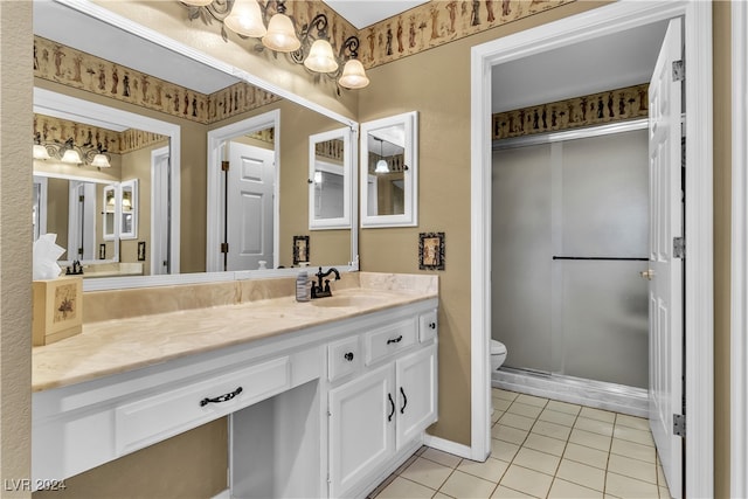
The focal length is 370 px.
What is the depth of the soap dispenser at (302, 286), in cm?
189.7
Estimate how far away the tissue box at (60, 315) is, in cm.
100.6
